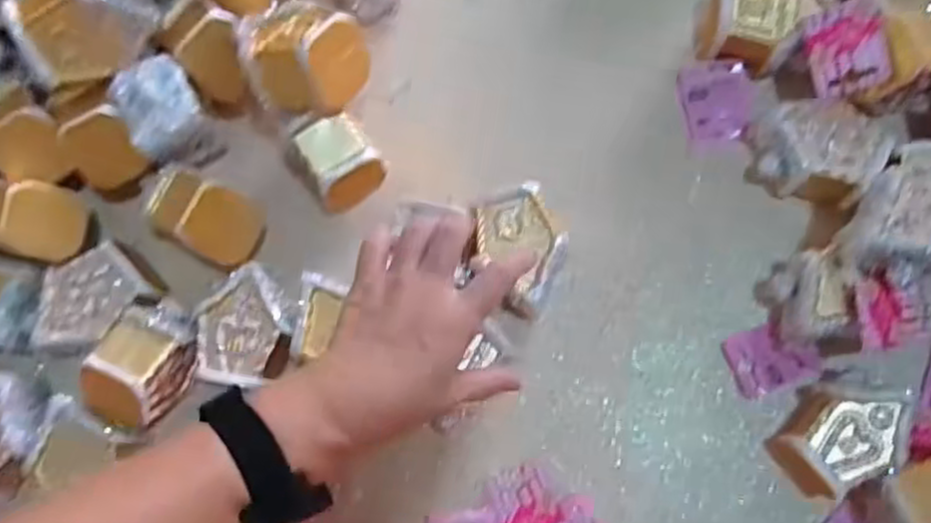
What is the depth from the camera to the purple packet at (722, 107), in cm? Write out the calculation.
Opposite edges: (717, 60), (717, 144)
Physical size across the view ≈ 6.0 cm
Apparent size = 144 - 60 = 84 px
Focal length ≈ 760 px
Depth = focal length × physical size / apparent size = 760 × 6.0 / 84 = 54.3 cm
